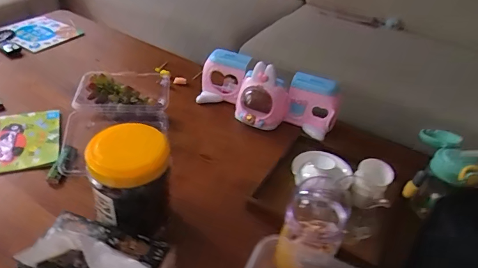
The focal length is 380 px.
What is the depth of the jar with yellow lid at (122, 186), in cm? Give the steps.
Endpoints: (131, 122), (131, 233)
Real size ≈ 14.4 cm
Apparent size = 233 - 122 = 111 px
Depth = focal length · real size / apparent size = 380 · 14.4 / 111 = 49.3 cm
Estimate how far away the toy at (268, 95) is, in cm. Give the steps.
Endpoints: (201, 76), (337, 115)
Real size ≈ 26.2 cm
Apparent size = √((337 - 201)² + (115 - 76)²) = 141 px
Depth = focal length · real size / apparent size = 380 · 26.2 / 141 = 70.6 cm
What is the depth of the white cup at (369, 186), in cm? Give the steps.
Endpoints: (372, 158), (372, 208)
Real size ≈ 7.2 cm
Apparent size = 208 - 158 = 50 px
Depth = focal length · real size / apparent size = 380 · 7.2 / 50 = 54.7 cm
